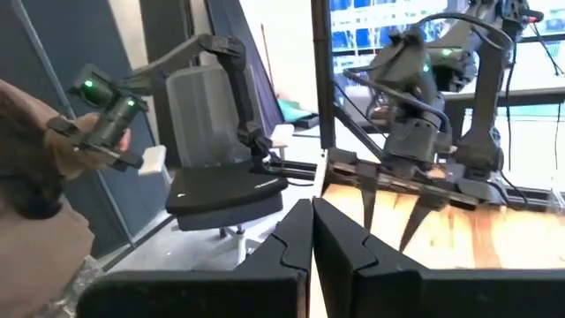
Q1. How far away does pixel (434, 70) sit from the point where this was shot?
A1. The camera is 35.4 centimetres from pixel (434, 70).

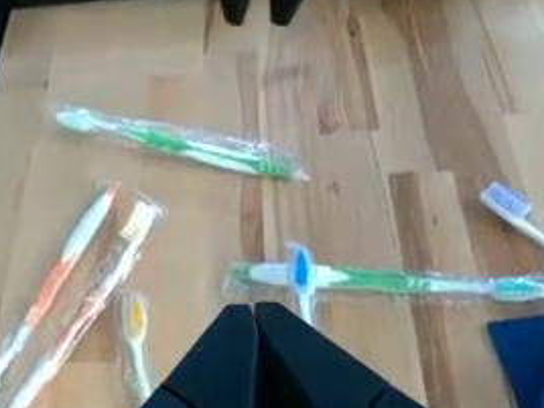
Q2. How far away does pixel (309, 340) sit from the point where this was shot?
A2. The camera is 8.9 centimetres from pixel (309, 340).

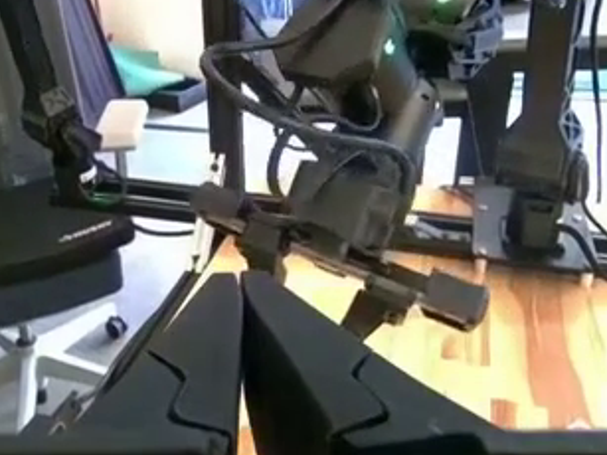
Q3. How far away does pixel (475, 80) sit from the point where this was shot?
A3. The camera is 114.1 centimetres from pixel (475, 80).

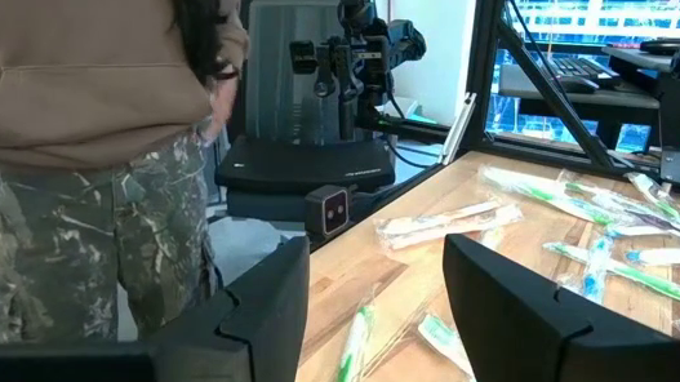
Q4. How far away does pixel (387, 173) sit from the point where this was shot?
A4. The camera is 135.3 centimetres from pixel (387, 173).

